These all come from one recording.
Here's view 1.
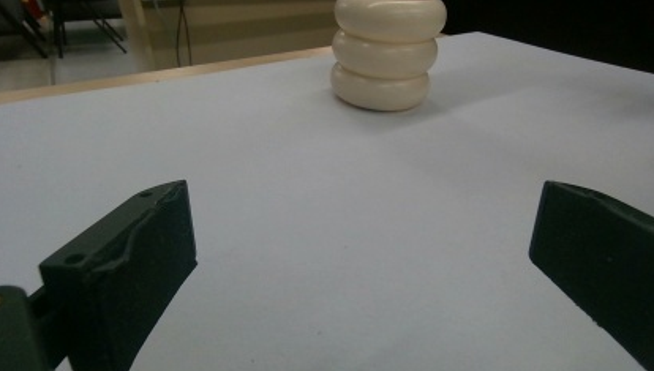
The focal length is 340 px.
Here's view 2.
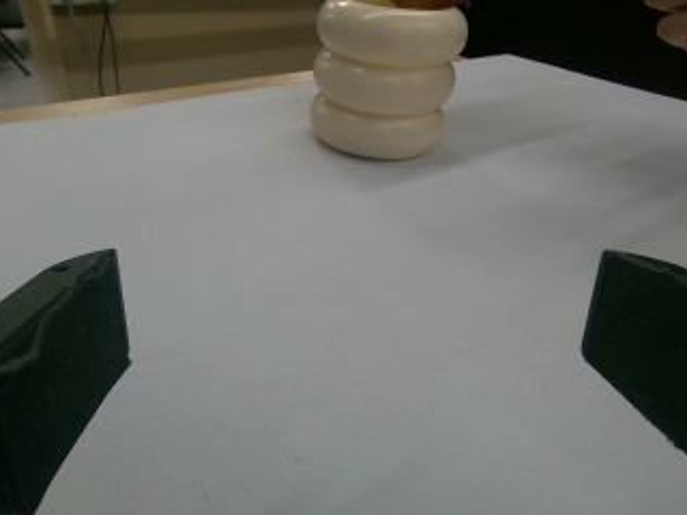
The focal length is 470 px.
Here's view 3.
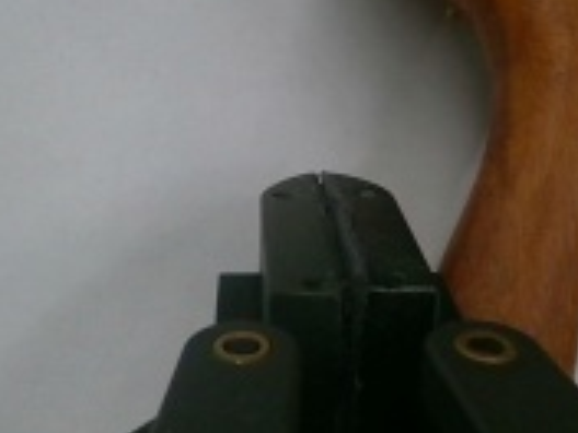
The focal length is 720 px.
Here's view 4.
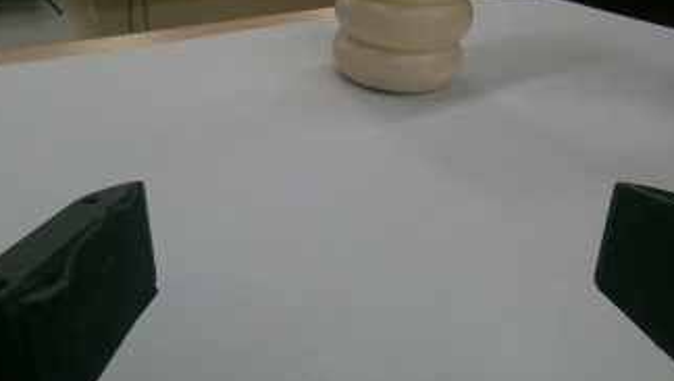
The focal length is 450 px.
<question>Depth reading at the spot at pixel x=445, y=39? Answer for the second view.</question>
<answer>30.3 centimetres</answer>
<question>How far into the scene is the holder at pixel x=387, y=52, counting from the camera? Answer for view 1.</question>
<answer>30.7 centimetres</answer>
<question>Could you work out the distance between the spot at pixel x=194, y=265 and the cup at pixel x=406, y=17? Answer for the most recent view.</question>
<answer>21.9 centimetres</answer>
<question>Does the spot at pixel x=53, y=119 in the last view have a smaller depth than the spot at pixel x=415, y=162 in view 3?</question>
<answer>No</answer>
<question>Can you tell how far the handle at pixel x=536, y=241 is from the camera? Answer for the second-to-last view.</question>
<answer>9.1 centimetres</answer>
